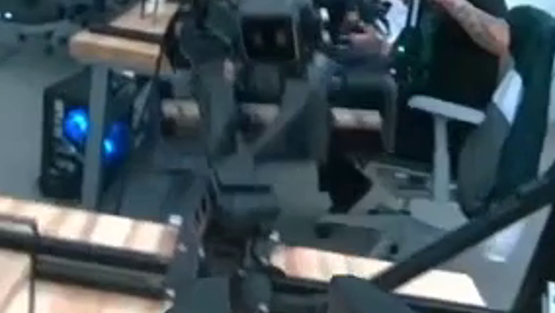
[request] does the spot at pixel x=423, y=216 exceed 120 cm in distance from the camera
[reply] Yes
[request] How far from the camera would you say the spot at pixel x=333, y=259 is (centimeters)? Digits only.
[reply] 90.2
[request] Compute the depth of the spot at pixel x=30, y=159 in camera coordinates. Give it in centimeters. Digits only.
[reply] 294.2
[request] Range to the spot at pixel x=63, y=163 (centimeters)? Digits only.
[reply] 253.0
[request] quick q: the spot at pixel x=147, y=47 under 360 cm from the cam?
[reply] Yes
